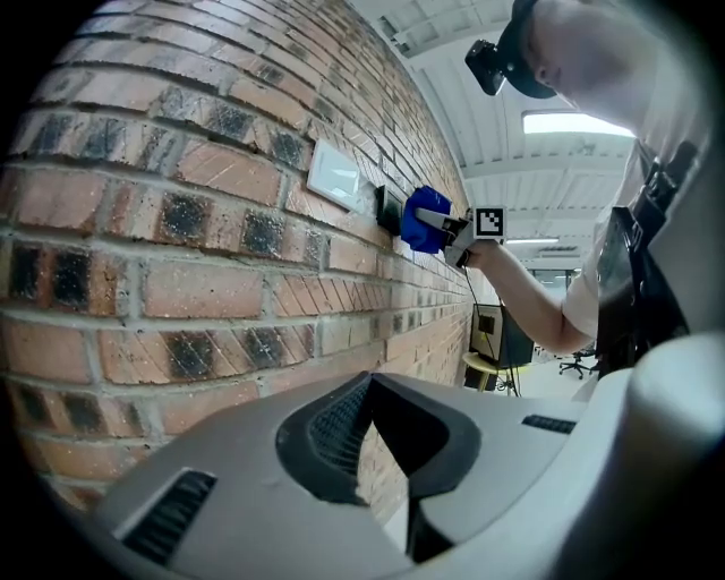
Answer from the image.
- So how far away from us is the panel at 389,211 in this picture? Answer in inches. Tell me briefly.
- The panel at 389,211 sits 13.3 inches from the camera.
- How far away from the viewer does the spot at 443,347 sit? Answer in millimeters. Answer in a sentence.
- Relative to the camera, the spot at 443,347 sits at a depth of 817 millimeters.
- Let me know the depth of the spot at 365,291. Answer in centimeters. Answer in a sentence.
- The camera is separated from the spot at 365,291 by 30.4 centimeters.
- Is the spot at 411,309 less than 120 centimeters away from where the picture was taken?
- yes
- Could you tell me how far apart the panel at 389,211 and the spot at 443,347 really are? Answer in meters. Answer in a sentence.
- A straight line from the panel at 389,211 to the spot at 443,347 would be 0.759 meters long.
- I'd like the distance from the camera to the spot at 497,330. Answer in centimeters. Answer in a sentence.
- The distance from the camera to the spot at 497,330 is 110.7 centimeters.
